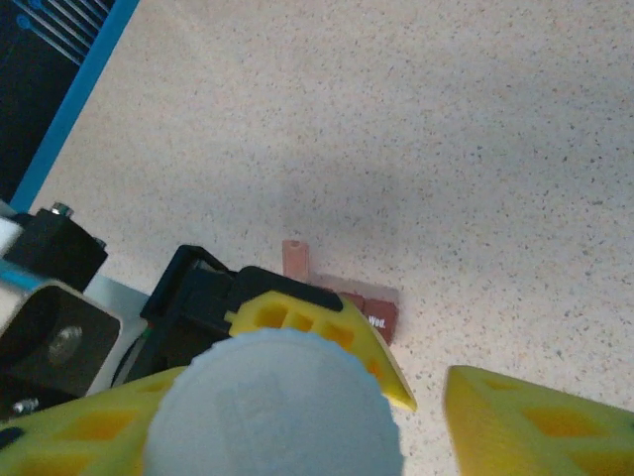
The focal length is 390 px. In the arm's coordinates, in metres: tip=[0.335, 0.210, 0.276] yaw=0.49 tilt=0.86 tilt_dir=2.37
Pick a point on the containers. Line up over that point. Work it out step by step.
Containers: at (382, 314)
Going straight down, the gripper lands at: (324, 386)
Gap right in the picture ≈ -0.032 m (as if seen from straight overhead; perspective puts the point's pixel right of the landing spot)
Gap up in the picture ≈ 0.055 m
Picture right, in the arm's axes = (cos(yaw), sin(yaw)) = (cos(0.49), sin(0.49)) = (0.882, 0.471)
Picture up, in the arm's axes = (-sin(yaw), cos(yaw)) = (-0.471, 0.882)
Move = gap right × picture right + gap up × picture up = -0.032 × (0.882, 0.471) + 0.055 × (-0.471, 0.882) = (-0.054, 0.033) m
Goal = tip + move = (0.335, 0.210) + (-0.054, 0.033) = (0.281, 0.243) m
Length of the move = √((-0.054)² + 0.033²) = 0.063 m
Lined up before the move (within 0.02 m)? 0.063 ≥ 0.02, so no
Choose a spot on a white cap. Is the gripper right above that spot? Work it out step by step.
White cap: at (273, 407)
Going straight down, the gripper lands at: (324, 386)
Gap right in the picture ≈ 0.003 m
Gap up in the picture ≈ -0.003 m
Picture right, in the arm's axes = (cos(yaw), sin(yaw)) = (cos(0.49), sin(0.49)) = (0.882, 0.471)
Picture up, in the arm's axes = (-sin(yaw), cos(yaw)) = (-0.471, 0.882)
Move = gap right × picture right + gap up × picture up = 0.003 × (0.882, 0.471) + (-0.003) × (-0.471, 0.882) = (0.004, -0.001) m
Goal = tip + move = (0.335, 0.210) + (0.004, -0.001) = (0.339, 0.209) m
Length of the move = √(0.004² + (-0.001)²) = 0.004 m
Lined up (within 0.02 m)? 0.004 < 0.02, so yes
